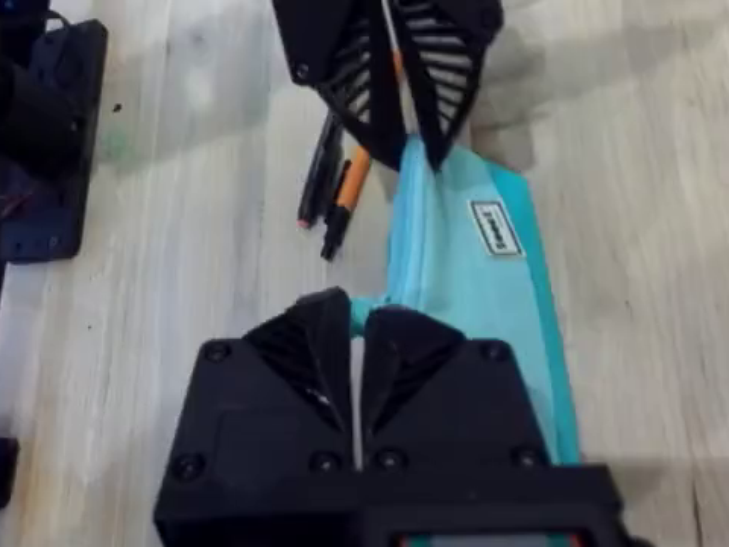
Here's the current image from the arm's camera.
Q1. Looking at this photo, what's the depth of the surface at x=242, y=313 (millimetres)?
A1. 351mm.

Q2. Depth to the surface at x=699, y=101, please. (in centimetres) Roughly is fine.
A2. 30cm.

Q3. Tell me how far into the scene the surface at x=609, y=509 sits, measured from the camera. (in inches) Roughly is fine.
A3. 4in.

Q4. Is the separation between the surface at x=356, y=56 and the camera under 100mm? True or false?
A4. False.

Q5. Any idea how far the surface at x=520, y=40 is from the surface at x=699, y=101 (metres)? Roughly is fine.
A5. 0.11m.

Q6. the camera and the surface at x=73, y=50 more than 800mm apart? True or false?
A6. False.

